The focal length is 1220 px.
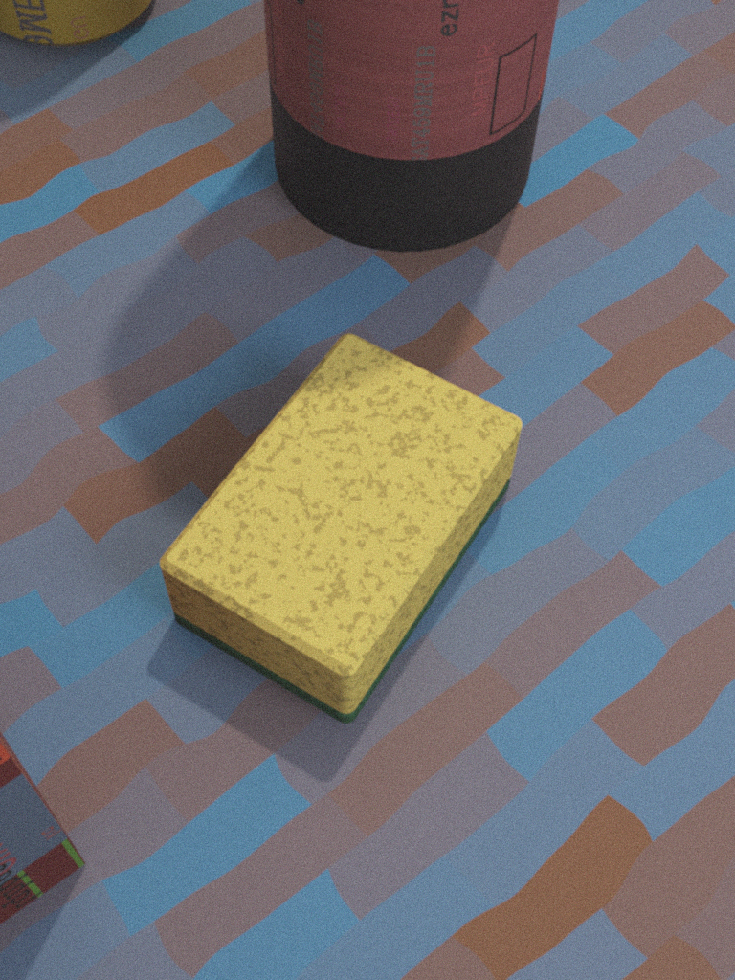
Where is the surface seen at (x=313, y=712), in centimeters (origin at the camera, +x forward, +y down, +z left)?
(31.5, 5.7, 1.4)

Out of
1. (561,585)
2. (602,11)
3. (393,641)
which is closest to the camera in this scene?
(393,641)

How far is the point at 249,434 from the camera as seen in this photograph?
1.180 feet

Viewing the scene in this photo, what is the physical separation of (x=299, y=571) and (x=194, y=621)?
3.7 cm

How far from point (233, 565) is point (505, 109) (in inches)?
6.39

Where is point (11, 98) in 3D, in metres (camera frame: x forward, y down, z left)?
(0.433, -0.139, 0.126)

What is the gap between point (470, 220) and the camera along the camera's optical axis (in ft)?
1.289

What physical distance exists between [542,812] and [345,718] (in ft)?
0.177

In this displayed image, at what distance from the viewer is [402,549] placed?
0.301 meters

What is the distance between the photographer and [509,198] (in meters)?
0.401

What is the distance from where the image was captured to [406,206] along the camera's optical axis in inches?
14.97

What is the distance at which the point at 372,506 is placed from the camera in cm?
30.8

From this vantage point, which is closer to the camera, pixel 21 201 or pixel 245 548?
pixel 245 548

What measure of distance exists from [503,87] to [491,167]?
0.101 ft

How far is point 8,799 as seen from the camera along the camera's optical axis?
24.0cm

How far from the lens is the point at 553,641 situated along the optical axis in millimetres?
326

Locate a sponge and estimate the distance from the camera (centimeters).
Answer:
[342,524], 30.5 centimeters

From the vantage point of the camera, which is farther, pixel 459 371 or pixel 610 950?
pixel 459 371
